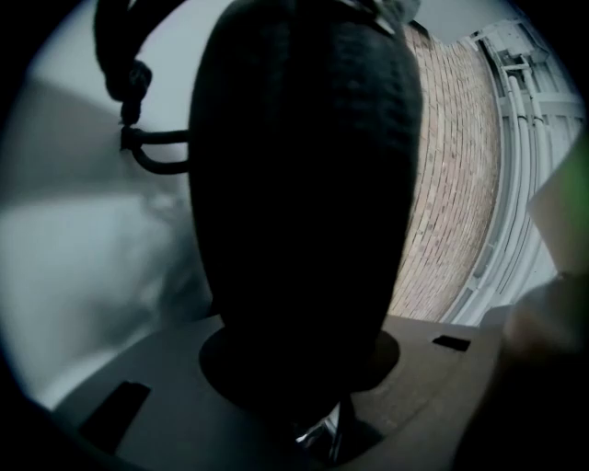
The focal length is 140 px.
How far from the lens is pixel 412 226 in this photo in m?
0.487

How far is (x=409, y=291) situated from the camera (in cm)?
62.2

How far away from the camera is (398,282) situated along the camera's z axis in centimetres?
58.6
